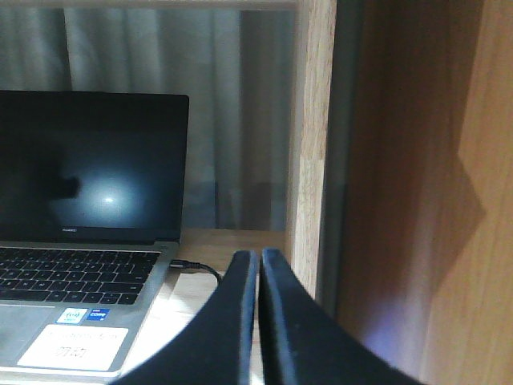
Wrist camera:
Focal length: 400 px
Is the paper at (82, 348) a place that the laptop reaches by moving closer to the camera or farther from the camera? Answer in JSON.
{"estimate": "closer"}
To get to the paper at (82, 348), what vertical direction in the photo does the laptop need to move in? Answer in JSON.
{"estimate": "down"}
